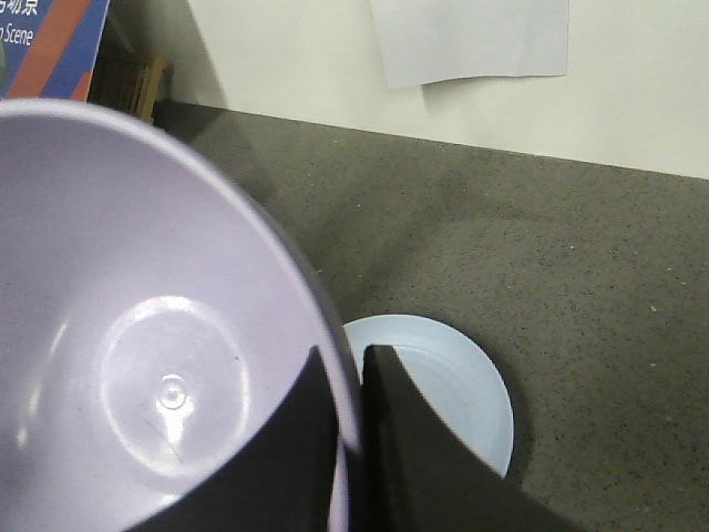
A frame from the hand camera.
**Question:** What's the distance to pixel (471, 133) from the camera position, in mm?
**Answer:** 730 millimetres

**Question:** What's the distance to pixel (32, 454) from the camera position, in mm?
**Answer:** 153 millimetres

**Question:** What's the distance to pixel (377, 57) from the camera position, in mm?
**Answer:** 733 millimetres

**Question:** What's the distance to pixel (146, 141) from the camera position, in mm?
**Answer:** 113 millimetres

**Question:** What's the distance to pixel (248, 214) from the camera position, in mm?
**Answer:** 105 millimetres

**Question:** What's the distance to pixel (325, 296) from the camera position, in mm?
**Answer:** 104 millimetres

